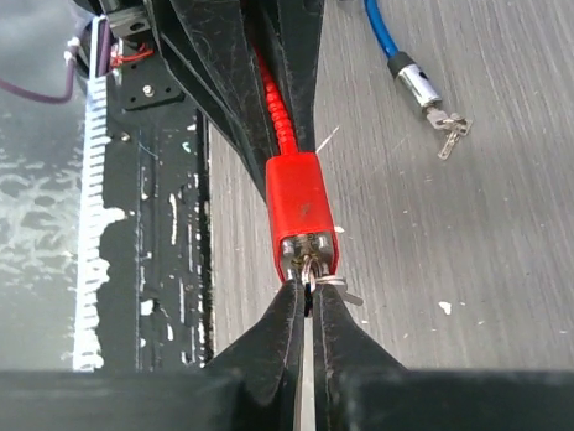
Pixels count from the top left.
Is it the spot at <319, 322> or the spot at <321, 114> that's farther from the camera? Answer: The spot at <321, 114>
